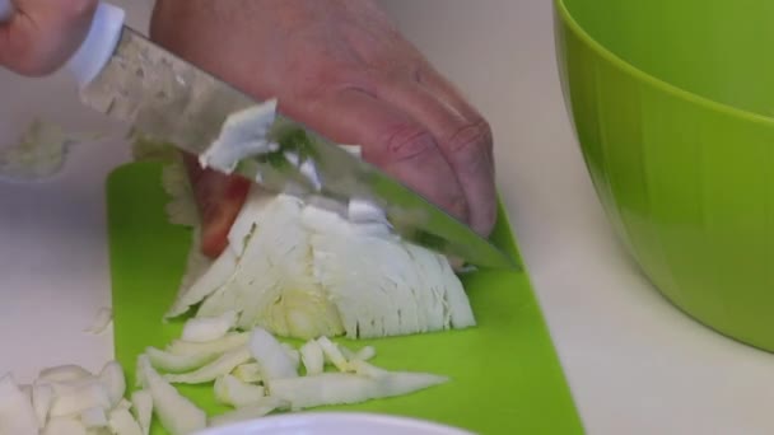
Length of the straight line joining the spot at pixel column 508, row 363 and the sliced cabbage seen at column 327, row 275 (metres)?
They're about 0.083 metres apart.
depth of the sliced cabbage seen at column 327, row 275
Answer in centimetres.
Maybe 72.5 centimetres.
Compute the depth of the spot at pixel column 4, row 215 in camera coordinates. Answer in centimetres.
80.9 centimetres or so.
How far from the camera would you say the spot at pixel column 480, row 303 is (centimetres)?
That's 75.3 centimetres.
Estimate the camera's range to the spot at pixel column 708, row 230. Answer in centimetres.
That's 66.1 centimetres.
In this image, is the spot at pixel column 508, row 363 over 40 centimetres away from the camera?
yes
